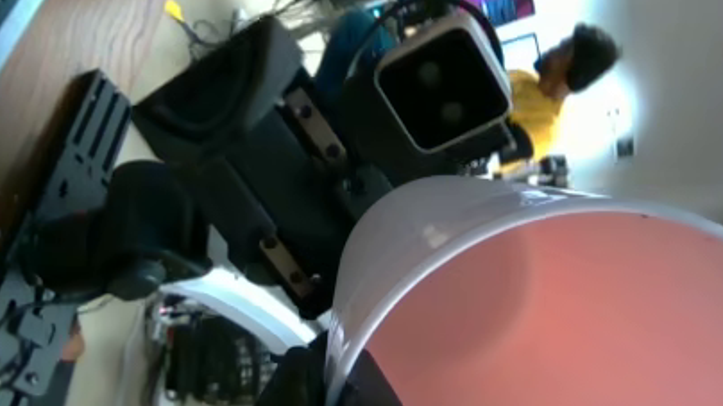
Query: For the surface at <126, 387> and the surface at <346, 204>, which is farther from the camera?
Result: surface at <126, 387>
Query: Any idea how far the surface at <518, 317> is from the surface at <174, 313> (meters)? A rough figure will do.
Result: 1.9
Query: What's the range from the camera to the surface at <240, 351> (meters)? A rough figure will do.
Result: 1.9
